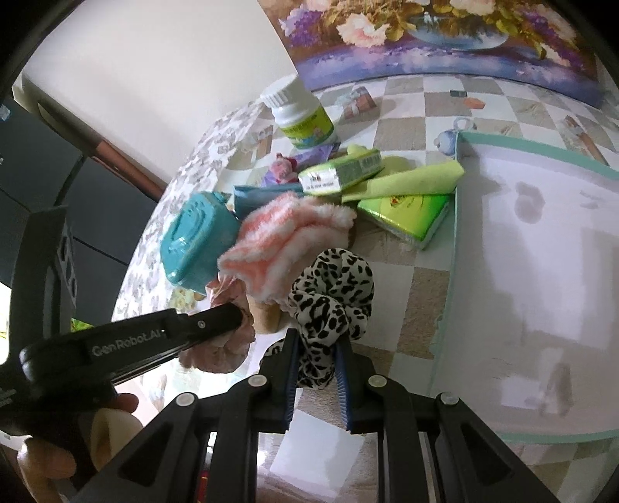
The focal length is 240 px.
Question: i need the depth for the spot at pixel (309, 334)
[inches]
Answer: 4.3 inches

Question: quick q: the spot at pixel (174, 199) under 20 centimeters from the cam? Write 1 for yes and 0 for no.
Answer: 0

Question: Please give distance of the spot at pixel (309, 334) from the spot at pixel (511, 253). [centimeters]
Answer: 16.0 centimeters

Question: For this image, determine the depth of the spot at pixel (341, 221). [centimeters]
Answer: 18.0 centimeters

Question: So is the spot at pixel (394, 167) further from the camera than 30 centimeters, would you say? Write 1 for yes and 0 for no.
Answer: 0

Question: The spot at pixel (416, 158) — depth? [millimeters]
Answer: 209 millimeters

